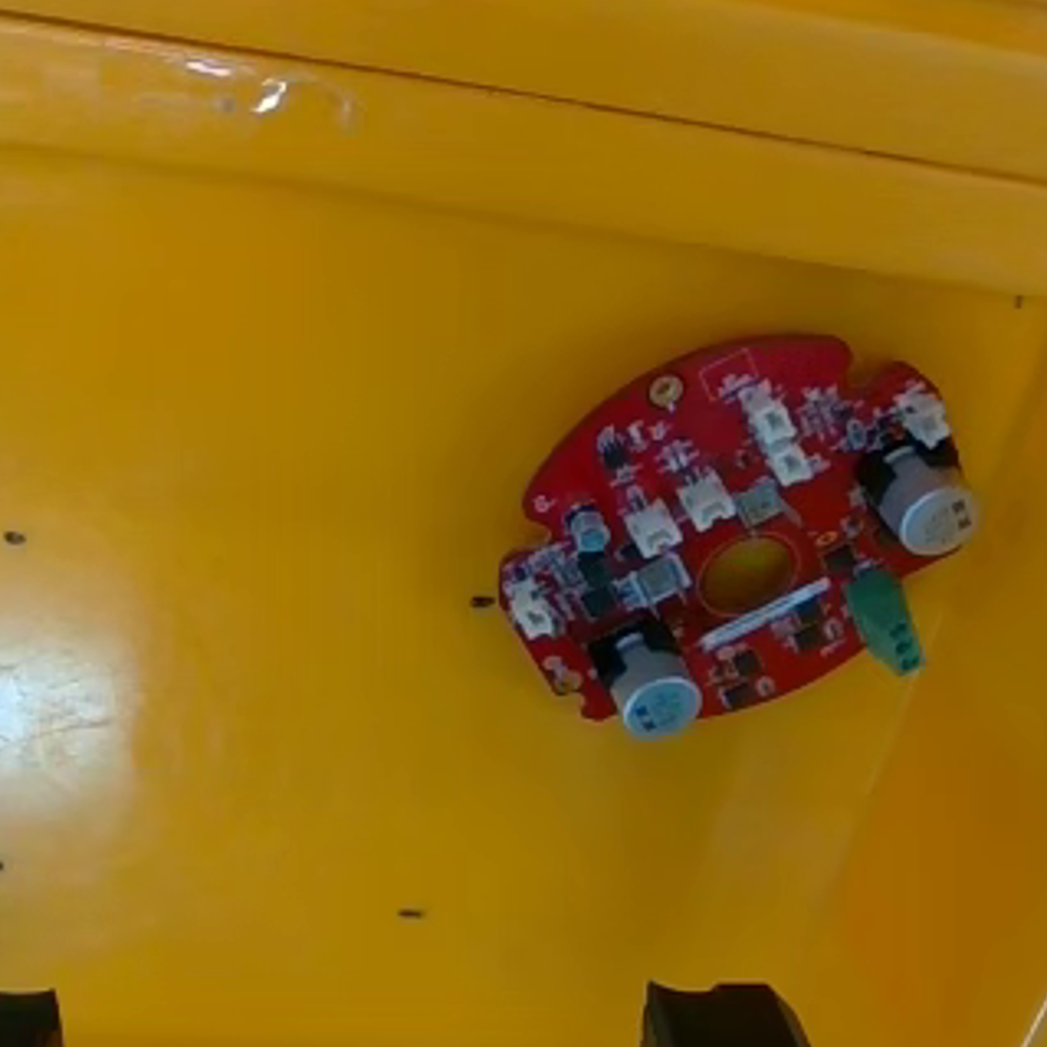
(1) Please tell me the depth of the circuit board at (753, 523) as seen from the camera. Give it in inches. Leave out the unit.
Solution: 9.8
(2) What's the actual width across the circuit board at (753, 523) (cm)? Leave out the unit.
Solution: 8.7
